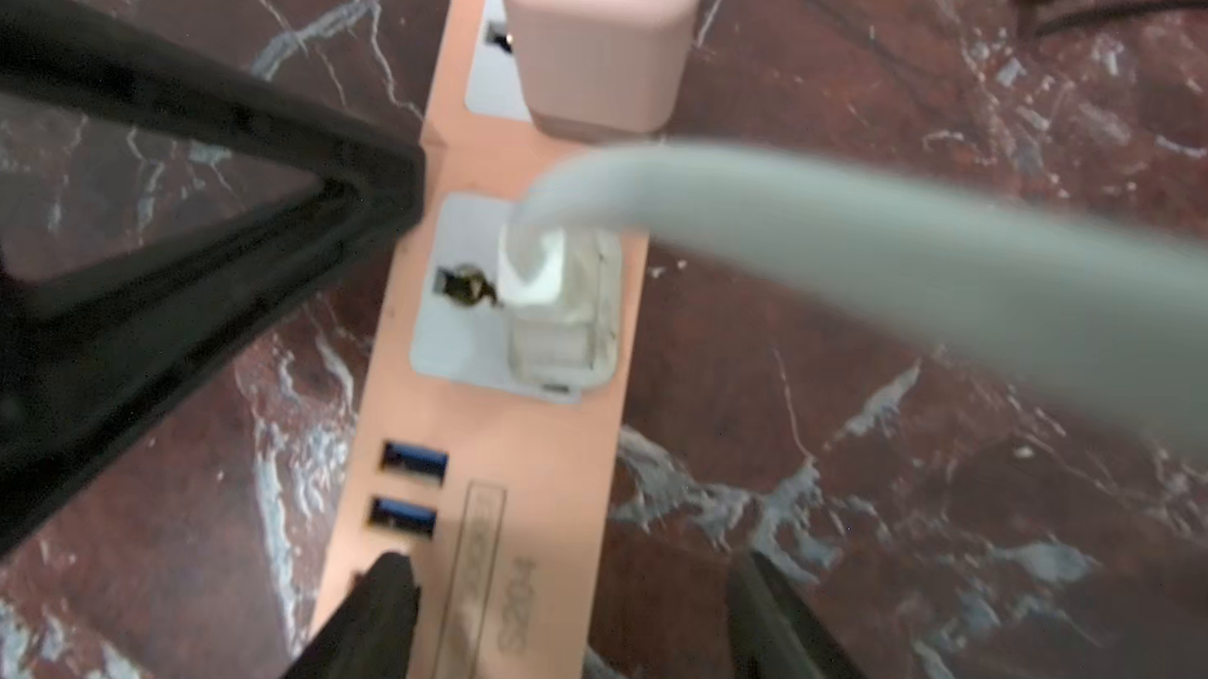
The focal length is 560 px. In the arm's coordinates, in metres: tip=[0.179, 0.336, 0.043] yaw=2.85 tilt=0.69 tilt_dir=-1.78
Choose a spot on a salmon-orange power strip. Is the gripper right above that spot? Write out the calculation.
Salmon-orange power strip: at (518, 463)
Going straight down, the gripper lands at: (572, 576)
Error right in the image ≈ -0.011 m
Error up in the image ≈ 0.018 m
Image right, in the arm's axes = (cos(yaw), sin(yaw)) = (cos(2.85), sin(2.85)) = (-0.958, 0.287)
Image up, in the arm's axes = (-sin(yaw), cos(yaw)) = (-0.287, -0.958)
Move = error right * image right + error up * image up = -0.011 * (-0.958, 0.287) + 0.018 * (-0.287, -0.958) = (0.005, -0.020) m
New position = tip + move = (0.179, 0.336) + (0.005, -0.020) = (0.184, 0.316) m
Distance to move = sqrt(0.005^2 + (-0.020)^2) = 0.021 m
Lined up (within 0.02 m)? 0.021 >= 0.02, so no
